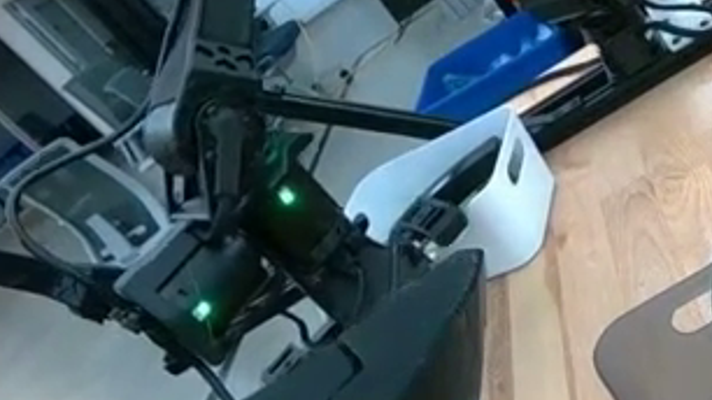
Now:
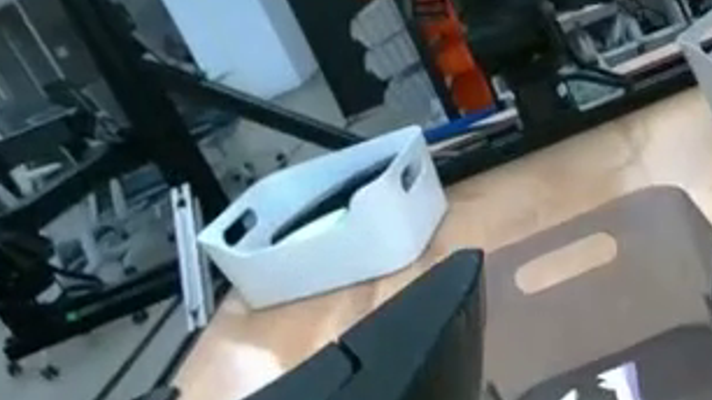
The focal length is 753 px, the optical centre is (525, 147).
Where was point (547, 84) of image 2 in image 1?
[633, 32]
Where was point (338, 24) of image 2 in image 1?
out of view
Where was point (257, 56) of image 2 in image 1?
out of view
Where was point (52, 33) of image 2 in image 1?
out of view
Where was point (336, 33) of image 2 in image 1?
out of view
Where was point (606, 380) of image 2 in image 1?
out of view
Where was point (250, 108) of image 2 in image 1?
[335, 110]
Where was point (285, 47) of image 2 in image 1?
out of view
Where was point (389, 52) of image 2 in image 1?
out of view
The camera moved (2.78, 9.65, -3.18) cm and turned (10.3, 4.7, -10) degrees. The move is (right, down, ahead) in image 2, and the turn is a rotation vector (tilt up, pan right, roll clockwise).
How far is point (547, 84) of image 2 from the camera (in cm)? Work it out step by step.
Same point in image 1: (633, 32)
Lens distortion: small
Without the rotation = (633, 32) rotated by (-10.3, -4.7, 10) degrees = (576, 183)
Disparity in y = 183 - 84 = 99 px
Pixels from centre = 183 - 147 = 36 px
Depth = (focal length · move down - pixels from centre · move ahead) / disparity = (753 · 9.65 - 36 · (-3.18)) / 99 = (7266.45 - (-114.48)) / 99 = 7380.93 / 99 = 74.6 cm
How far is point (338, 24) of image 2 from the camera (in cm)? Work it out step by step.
Same point in image 1: out of view, so can't triangulate
Estimated depth ≈ 457.6 cm
